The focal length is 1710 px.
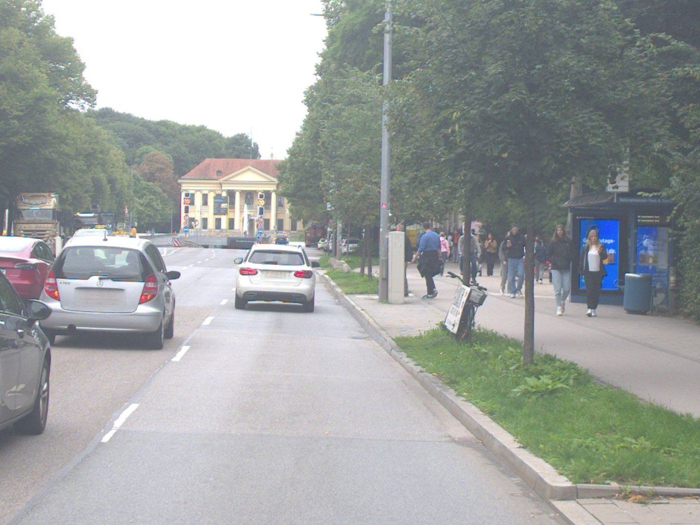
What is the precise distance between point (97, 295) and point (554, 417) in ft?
32.3

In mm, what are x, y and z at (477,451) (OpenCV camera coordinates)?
(991, 1462, 13350)

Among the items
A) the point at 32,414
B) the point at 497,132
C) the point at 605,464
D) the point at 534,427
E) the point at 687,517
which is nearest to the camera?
the point at 687,517

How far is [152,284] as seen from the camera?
2317 cm

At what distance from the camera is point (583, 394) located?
16.9 meters

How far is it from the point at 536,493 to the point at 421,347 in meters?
13.6

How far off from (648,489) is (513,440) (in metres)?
2.80

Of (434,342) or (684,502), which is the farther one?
(434,342)

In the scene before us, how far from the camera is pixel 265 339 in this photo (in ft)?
86.2

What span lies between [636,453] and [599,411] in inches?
122

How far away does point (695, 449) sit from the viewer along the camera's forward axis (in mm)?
12476

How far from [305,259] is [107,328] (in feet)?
46.4

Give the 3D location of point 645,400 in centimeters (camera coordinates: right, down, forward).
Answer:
(274, 128, 1596)

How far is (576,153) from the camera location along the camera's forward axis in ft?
62.8

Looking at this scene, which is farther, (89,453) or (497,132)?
(497,132)

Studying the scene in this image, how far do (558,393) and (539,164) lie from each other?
2.95 meters

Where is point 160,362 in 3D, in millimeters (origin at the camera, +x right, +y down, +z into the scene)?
(-2334, 1221, 20998)

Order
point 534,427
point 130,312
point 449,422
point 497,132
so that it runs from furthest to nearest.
1. point 130,312
2. point 497,132
3. point 449,422
4. point 534,427

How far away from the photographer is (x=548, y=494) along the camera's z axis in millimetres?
11074

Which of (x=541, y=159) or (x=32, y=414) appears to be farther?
(x=541, y=159)

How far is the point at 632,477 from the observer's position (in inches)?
429

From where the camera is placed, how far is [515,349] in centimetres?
2252

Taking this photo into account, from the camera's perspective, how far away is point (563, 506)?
10553 mm
